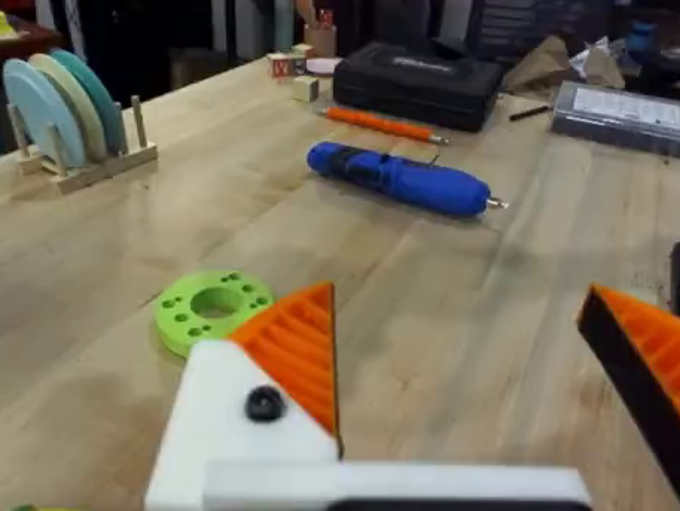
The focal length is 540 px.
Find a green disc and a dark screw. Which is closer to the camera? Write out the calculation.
Green disc: at (212, 300), depth ≈ 42.6 cm
Dark screw: at (265, 408), depth ≈ 13.0 cm
Compare the depths: 13.0 < 42.6
Answer: dark screw
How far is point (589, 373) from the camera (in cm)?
40.3
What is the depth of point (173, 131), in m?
0.71
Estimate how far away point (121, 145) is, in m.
0.60
